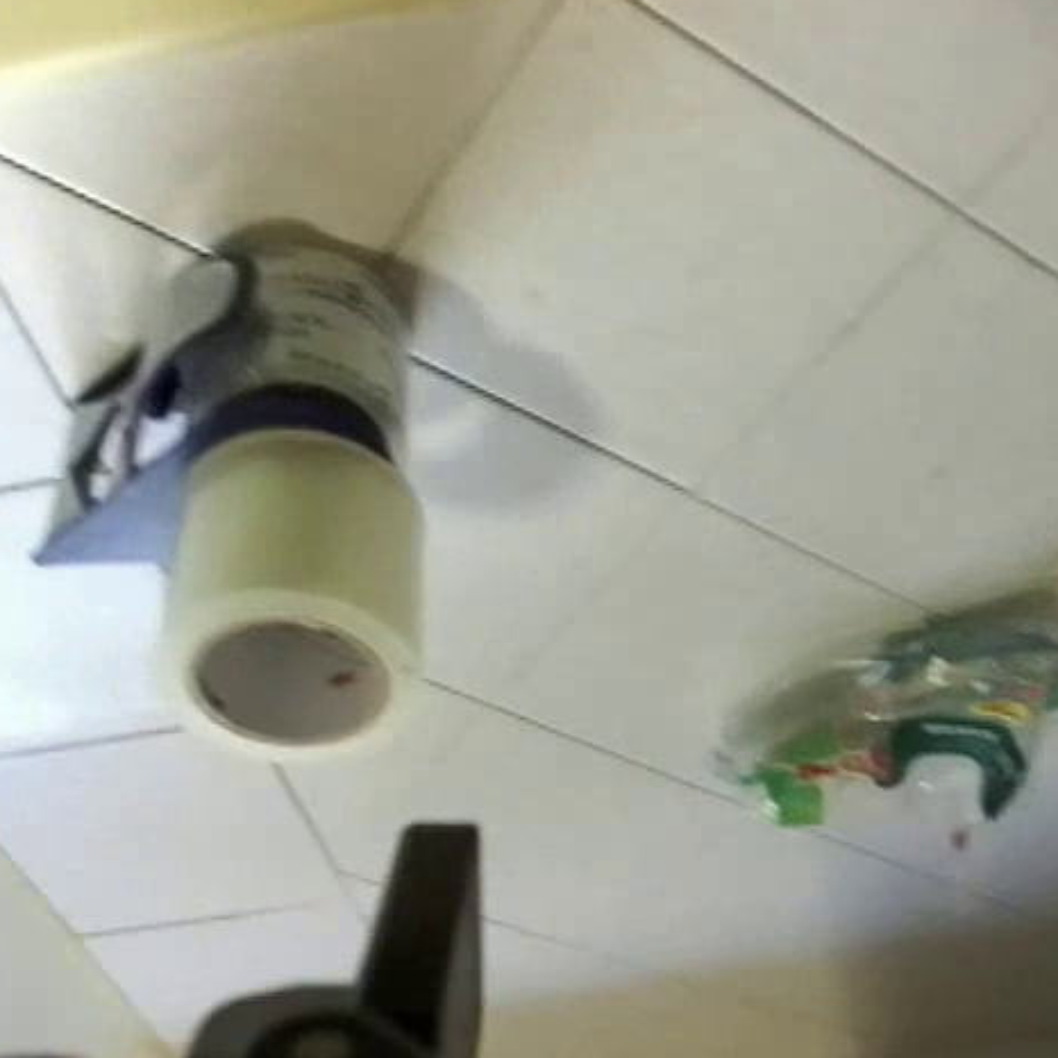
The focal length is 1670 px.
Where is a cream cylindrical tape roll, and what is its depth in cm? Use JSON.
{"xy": [294, 575], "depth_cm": 34.5}
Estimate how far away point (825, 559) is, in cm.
49.2
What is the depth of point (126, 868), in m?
0.600
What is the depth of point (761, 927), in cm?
64.7
